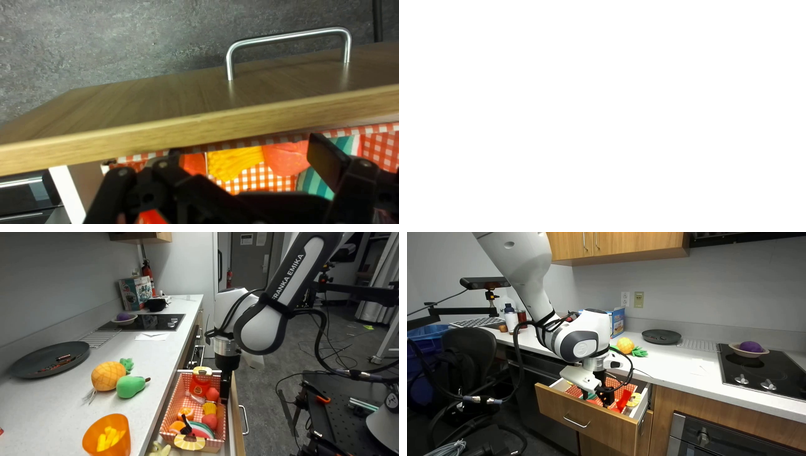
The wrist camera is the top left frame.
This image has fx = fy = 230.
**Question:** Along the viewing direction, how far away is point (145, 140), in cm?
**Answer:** 13.5

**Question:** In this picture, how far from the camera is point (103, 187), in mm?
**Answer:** 97

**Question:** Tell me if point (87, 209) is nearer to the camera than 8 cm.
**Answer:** Nope.

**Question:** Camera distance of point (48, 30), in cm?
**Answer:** 90.1

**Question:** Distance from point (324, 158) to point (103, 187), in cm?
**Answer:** 12.2

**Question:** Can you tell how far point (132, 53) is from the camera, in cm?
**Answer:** 94.8

